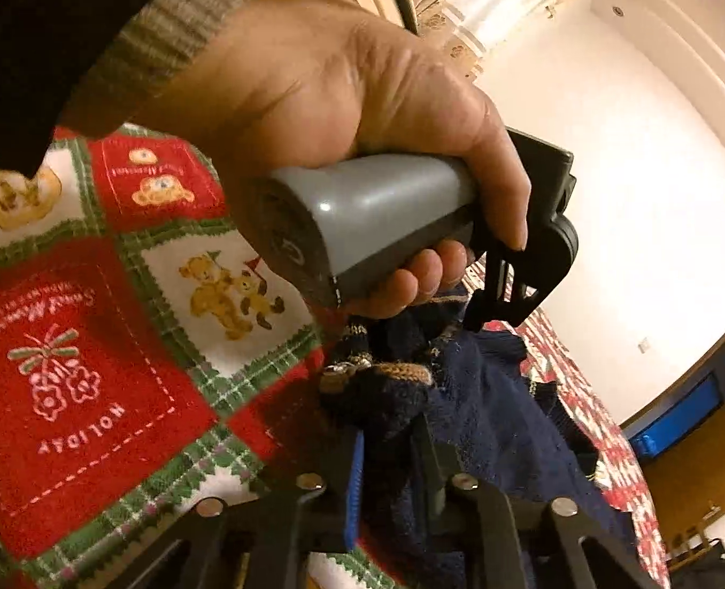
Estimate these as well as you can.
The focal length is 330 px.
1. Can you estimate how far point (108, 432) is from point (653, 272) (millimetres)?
Around 2472 mm.
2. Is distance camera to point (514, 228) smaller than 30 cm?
Yes.
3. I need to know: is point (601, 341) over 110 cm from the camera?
Yes.
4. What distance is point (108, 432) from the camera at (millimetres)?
Around 69 mm.
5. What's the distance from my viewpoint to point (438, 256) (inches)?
Around 4.5 in.
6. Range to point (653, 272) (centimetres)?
Around 153.6 cm.
